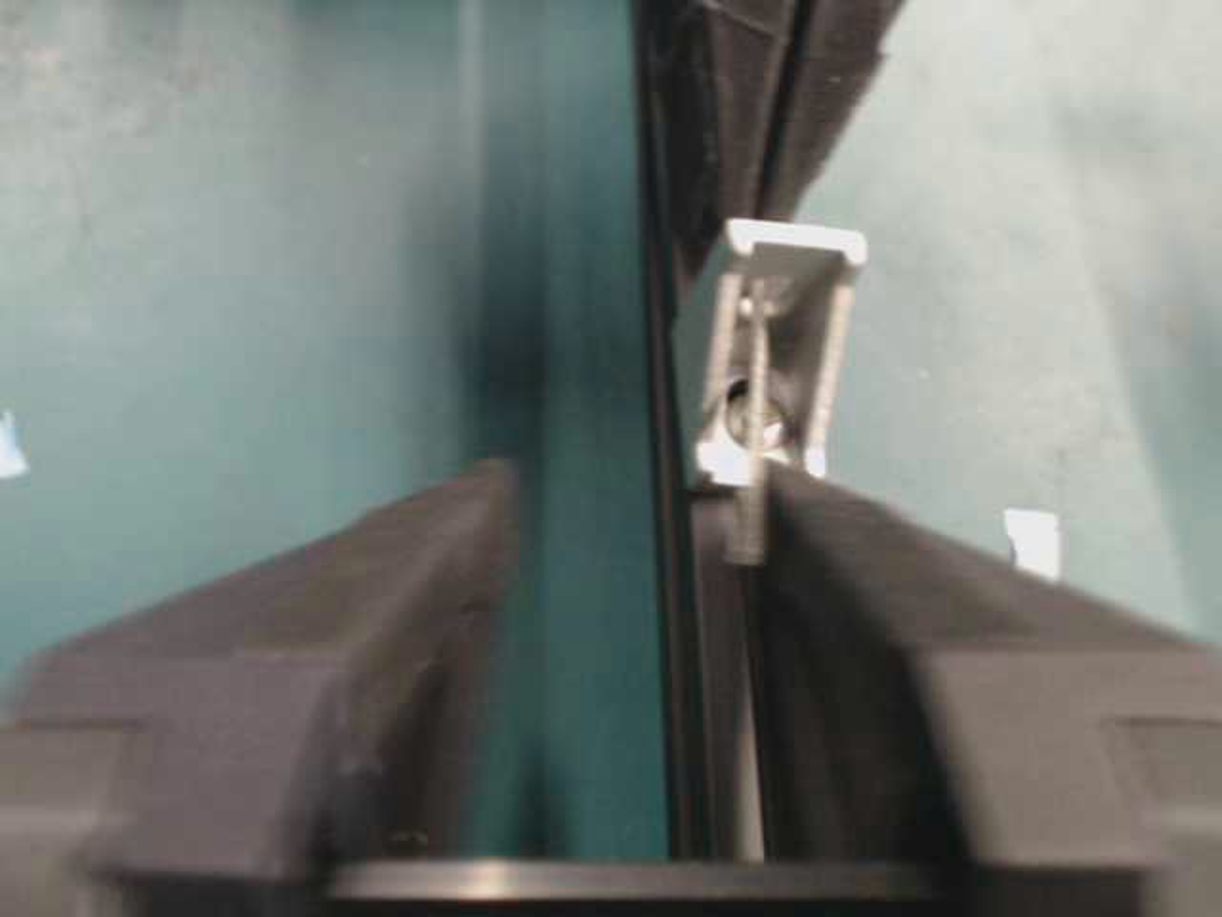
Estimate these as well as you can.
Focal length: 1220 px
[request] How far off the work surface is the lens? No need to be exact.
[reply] The camera is at 18 centimetres.
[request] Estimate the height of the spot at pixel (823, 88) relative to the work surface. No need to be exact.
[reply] Its height is 7 centimetres.
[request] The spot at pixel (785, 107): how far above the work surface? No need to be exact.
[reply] Its height is 7 centimetres.
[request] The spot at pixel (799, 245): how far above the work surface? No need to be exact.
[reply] Its height is 6 centimetres.
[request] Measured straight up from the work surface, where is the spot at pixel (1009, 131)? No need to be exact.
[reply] It's 0 centimetres up.
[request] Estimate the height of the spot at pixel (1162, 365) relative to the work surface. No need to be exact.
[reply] It's 0 centimetres up.
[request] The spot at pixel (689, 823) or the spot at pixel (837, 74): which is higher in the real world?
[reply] The spot at pixel (837, 74) is higher.
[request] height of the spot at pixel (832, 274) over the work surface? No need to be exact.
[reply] Its height is 6 centimetres.
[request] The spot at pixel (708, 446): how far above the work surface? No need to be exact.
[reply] It's 4 centimetres up.
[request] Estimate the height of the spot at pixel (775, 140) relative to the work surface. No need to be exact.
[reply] Its height is 7 centimetres.
